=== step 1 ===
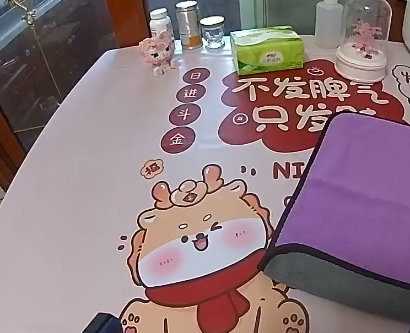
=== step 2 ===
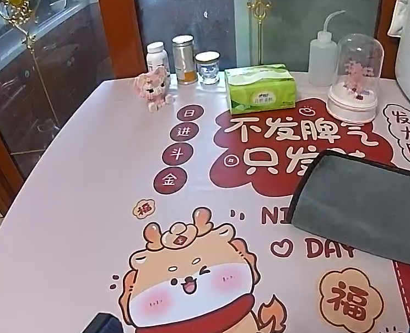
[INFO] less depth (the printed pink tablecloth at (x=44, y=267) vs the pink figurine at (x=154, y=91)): the printed pink tablecloth
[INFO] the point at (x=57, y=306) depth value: 0.40 meters
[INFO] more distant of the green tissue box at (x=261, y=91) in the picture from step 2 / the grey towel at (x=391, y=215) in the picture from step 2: the green tissue box
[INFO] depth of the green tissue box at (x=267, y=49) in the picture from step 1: 0.62 meters
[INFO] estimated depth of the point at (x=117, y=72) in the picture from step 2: 0.90 meters
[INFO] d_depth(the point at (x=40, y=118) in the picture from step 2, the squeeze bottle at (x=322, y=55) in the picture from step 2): 0.41 meters
